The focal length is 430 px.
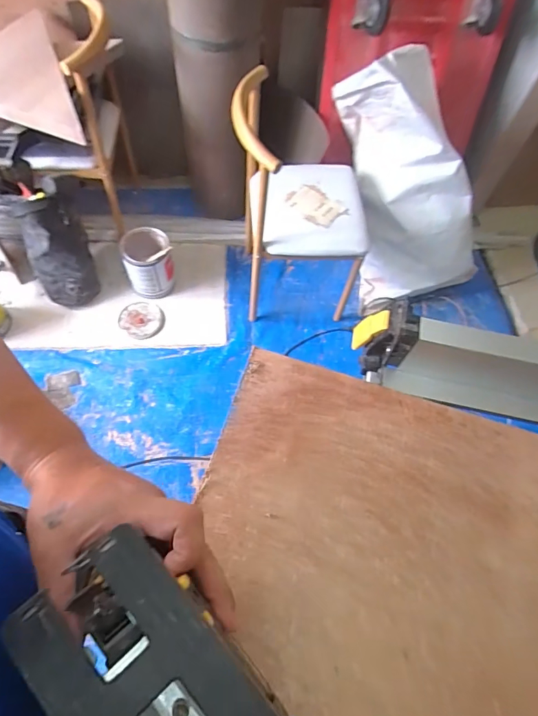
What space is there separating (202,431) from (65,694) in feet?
3.96

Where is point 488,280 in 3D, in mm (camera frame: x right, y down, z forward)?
(894, -316, 1744)

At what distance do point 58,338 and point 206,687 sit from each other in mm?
1546

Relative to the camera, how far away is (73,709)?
202 millimetres

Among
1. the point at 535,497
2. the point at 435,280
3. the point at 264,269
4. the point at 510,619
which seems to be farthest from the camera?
the point at 264,269

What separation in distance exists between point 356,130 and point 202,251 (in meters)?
0.72

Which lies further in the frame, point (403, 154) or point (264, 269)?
point (264, 269)

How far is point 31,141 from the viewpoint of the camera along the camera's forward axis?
124.7 cm

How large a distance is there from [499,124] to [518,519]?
5.016 ft

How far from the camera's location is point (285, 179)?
1.34 m

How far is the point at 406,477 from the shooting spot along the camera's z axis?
0.47 meters

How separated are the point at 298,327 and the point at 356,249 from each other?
0.41 m

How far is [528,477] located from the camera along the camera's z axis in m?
0.47

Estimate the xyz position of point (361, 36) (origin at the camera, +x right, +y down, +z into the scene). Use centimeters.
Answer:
(29.5, -102.4, 136.0)

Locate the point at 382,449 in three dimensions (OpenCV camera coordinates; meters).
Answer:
(0.126, 0.102, 0.477)

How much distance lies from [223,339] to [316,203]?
57.0 centimetres

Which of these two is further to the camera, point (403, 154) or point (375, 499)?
point (403, 154)

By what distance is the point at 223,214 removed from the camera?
1.86 meters

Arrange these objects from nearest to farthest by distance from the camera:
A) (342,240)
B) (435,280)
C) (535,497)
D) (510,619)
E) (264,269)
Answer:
(510,619), (535,497), (342,240), (435,280), (264,269)

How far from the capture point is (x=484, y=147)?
155.5 centimetres

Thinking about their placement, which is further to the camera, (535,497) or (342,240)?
(342,240)

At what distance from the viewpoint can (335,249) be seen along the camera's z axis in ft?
4.05

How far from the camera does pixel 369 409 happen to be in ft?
1.63
